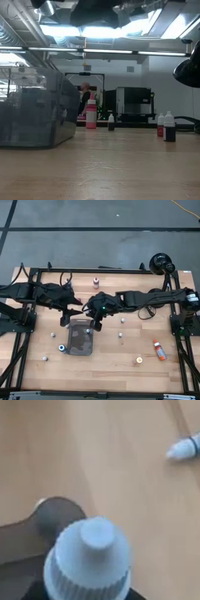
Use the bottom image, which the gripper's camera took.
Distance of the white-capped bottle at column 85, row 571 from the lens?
79 millimeters
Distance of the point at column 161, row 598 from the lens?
337 millimeters
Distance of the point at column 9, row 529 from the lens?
307 millimeters
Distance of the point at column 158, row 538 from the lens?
363 millimeters
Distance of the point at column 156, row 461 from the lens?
402 millimeters
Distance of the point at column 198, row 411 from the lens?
430 millimeters
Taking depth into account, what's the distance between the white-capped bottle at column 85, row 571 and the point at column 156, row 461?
332 millimeters
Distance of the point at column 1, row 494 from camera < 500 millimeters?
Yes
